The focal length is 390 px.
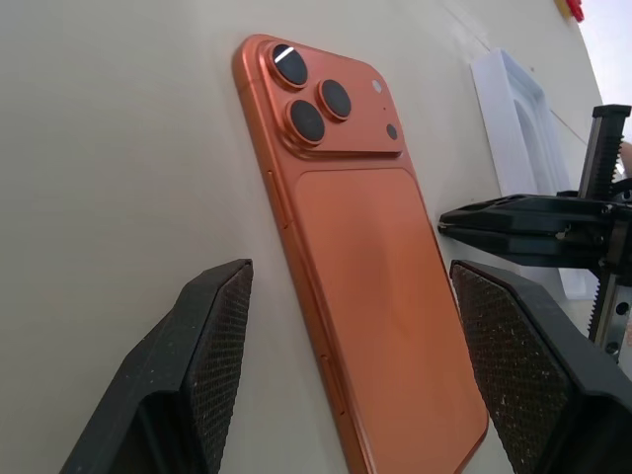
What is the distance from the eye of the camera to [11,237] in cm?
7.4

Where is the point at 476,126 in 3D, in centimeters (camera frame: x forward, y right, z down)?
(25.4, 10.5, -7.4)

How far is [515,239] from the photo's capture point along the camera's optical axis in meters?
0.174

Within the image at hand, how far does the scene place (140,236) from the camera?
0.289ft

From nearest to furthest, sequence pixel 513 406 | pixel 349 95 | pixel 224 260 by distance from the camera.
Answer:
pixel 513 406 < pixel 224 260 < pixel 349 95

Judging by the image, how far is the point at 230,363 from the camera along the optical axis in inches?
3.23

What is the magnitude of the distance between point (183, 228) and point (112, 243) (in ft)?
0.056

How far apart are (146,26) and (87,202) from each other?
0.181 ft

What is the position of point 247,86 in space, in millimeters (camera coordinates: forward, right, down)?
(119, -21, -47)

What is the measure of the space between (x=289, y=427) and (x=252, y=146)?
8.1 cm

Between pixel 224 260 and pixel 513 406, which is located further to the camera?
pixel 224 260

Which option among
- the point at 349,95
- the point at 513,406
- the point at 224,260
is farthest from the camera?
the point at 349,95

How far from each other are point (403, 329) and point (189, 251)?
0.257 feet

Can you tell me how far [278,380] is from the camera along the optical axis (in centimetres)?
10.3

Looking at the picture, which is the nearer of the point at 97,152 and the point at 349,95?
the point at 97,152

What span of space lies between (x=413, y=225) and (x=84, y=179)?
0.117 meters

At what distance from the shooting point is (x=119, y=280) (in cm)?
8.1

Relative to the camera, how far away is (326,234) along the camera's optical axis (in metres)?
0.121

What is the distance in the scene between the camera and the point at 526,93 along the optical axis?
0.323 metres

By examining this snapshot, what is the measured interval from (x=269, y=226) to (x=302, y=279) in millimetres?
19

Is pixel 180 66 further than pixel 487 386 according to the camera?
Yes

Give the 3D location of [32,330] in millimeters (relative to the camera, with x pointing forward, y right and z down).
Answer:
(72, -53, 17)

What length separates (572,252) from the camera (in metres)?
0.180
